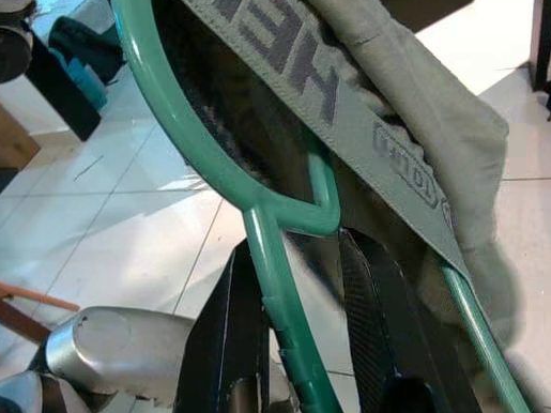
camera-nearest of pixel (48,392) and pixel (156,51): pixel (156,51)
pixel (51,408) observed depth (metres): 0.312
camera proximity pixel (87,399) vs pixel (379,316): pixel (379,316)
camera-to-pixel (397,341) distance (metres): 0.071
